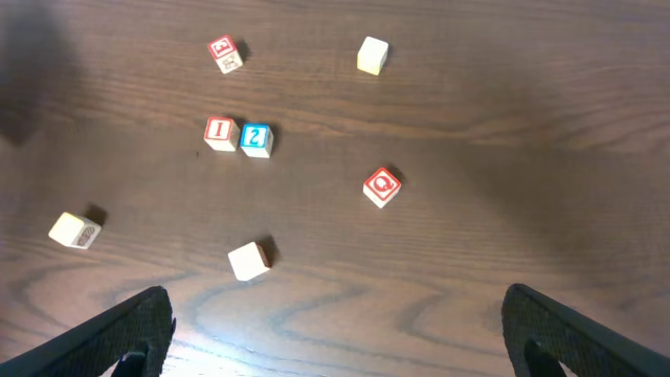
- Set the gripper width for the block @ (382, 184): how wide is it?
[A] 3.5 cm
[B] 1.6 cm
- A
